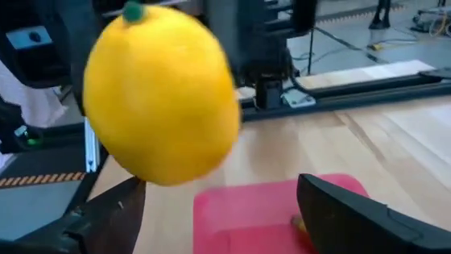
lateral offset of the lemon at <162, 94> from the gripper fingers? A rough figure will do. Tell me briefly.
=> Something like 19 mm left.
vertical gripper-frame offset to the lemon at <162, 94>? A rough figure will do. Tell me briefly.
=> 43 mm up relative to the gripper axis.
